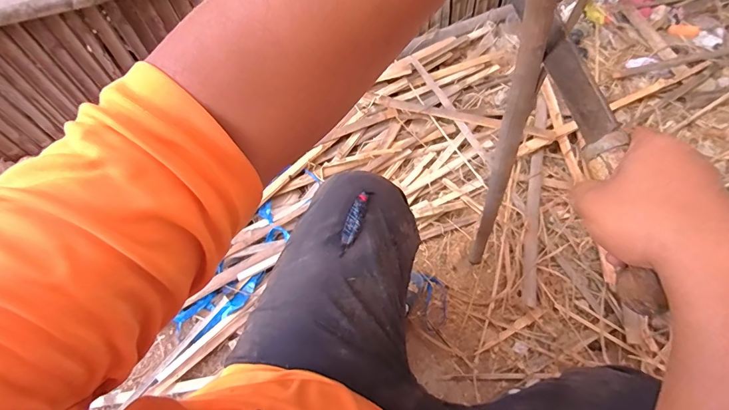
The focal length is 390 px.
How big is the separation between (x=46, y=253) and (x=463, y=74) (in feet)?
3.697

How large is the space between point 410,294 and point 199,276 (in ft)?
2.179

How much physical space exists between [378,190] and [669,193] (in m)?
0.365

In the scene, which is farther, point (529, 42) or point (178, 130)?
point (529, 42)

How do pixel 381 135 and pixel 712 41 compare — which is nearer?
pixel 381 135

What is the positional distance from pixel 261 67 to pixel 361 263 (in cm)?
34.4

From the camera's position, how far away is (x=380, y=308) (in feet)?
1.690

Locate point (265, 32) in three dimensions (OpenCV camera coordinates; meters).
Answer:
(-0.049, -0.086, 0.196)

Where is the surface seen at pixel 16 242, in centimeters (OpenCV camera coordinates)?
(-15.4, 1.7, 17.3)

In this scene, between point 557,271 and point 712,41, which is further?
point 712,41

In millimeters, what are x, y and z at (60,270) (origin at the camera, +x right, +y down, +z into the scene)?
(-136, 29, 176)

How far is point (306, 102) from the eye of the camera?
0.225 metres

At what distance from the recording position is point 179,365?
0.816 metres

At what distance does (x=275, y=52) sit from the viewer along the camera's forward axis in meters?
0.199

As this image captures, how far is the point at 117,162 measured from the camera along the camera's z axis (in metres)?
0.195

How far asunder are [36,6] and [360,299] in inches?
33.13

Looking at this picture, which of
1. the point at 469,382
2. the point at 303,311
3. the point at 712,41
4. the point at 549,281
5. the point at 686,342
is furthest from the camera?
the point at 712,41

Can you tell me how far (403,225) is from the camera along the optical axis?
1.831 feet

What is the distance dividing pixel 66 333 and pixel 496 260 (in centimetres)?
89.1

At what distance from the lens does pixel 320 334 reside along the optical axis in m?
0.485

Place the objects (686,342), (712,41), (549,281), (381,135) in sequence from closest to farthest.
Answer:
(686,342) → (549,281) → (381,135) → (712,41)

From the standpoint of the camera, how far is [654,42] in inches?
47.98

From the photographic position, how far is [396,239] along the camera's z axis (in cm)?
54.1
